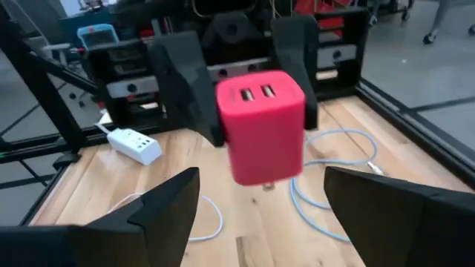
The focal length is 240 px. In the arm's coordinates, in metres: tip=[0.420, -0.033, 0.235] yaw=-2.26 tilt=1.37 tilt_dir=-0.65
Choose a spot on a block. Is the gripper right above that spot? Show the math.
Block: at (261, 133)
Where the gripper would land: (261, 175)
Gap right in the image ≈ 0.002 m
Gap up in the image ≈ -0.006 m (measured parallel to the ground, though from here the point appears above the landing spot)
Image right, in the arm's axes = (cos(yaw), sin(yaw)) = (cos(-2.26), sin(-2.26)) = (-0.636, -0.772)
Image up, in the arm's axes = (-sin(yaw), cos(yaw)) = (0.772, -0.636)
Move = gap right × image right + gap up × image up = 0.002 × (-0.636, -0.772) + (-0.006) × (0.772, -0.636) = (-0.006, 0.002) m
New position = tip + move = (0.420, -0.033) + (-0.006, 0.002) = (0.414, -0.031) m
Distance to move = √((-0.006)² + 0.002²) = 0.006 m
Lined up (within 0.02 m)? 0.006 < 0.02, so yes
